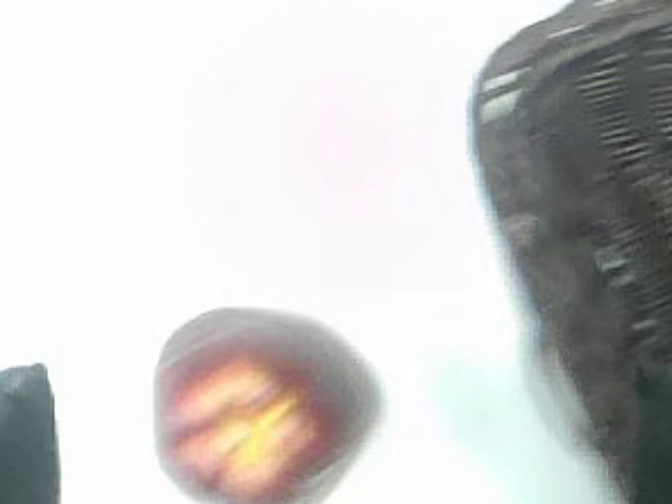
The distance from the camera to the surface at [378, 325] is 38.9 cm.
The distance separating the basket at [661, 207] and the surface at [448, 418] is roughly 10.2 cm.
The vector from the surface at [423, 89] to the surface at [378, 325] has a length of 8.3 cm.
